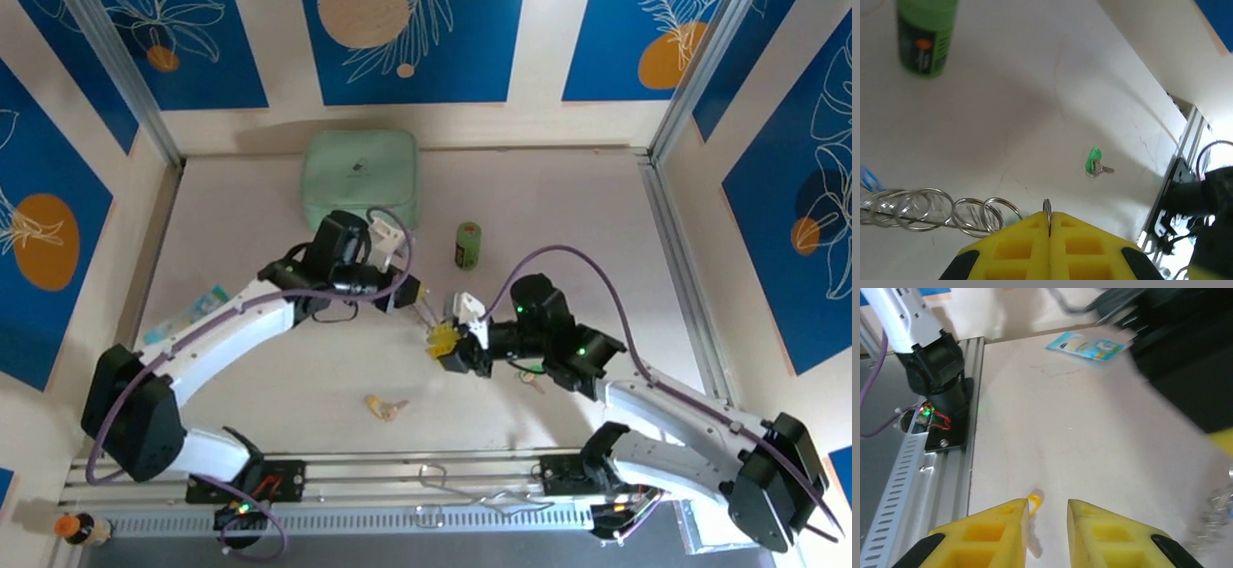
Prompt: depth of the surface at 1206,32
Answer in cm. Number only.
Response: 51.8

Prompt: Which object has the greater depth, the surface at 1040,102 or the surface at 1178,21?
Response: surface at 1178,21

Prompt: Which one is more in the foreground, the surface at 1054,238 or the surface at 996,27?
Response: surface at 1054,238

